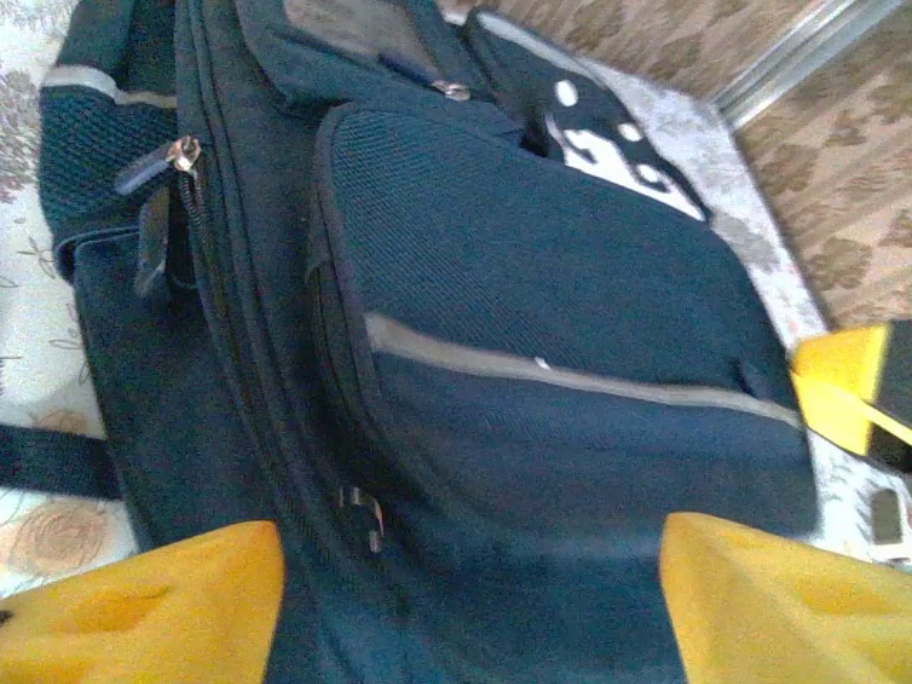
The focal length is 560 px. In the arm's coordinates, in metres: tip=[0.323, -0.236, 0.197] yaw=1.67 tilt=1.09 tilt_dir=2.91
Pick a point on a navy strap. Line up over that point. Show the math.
Navy strap: pixel (39, 459)
Spot straight below the gripper: (364, 580)
Offset right in the image ~ -0.085 m
Offset up in the image ~ 0.052 m
Image right, in the arm's axes = (cos(yaw), sin(yaw)) = (cos(1.67), sin(1.67)) = (-0.099, 0.995)
Image up, in the arm's axes = (-sin(yaw), cos(yaw)) = (-0.995, -0.099)
Move = offset right * image right + offset up * image up = -0.085 * (-0.099, 0.995) + 0.052 * (-0.995, -0.099) = (-0.043, -0.090) m
Target = tip + move = (0.323, -0.236) + (-0.043, -0.090) = (0.280, -0.326) m
Length of the move = sqrt((-0.043)**2 + (-0.090)**2) = 0.100 m
Lined up before the move (within 0.02 m)? 0.100 >= 0.02, so no
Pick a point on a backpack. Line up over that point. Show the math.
Backpack: pixel (287, 267)
Spot straight below the gripper: (364, 580)
Offset right in the image ~ -0.029 m
Offset up in the image ~ 0.082 m
Image right, in the arm's axes = (cos(yaw), sin(yaw)) = (cos(1.67), sin(1.67)) = (-0.099, 0.995)
Image up, in the arm's axes = (-sin(yaw), cos(yaw)) = (-0.995, -0.099)
Move = offset right * image right + offset up * image up = -0.029 * (-0.099, 0.995) + 0.082 * (-0.995, -0.099) = (-0.079, -0.037) m
Target = tip + move = (0.323, -0.236) + (-0.079, -0.037) = (0.244, -0.273) m
Length of the move = sqrt((-0.079)**2 + (-0.037)**2) = 0.087 m
Lined up before the move (within 0.02 m)? 0.087 >= 0.02, so no
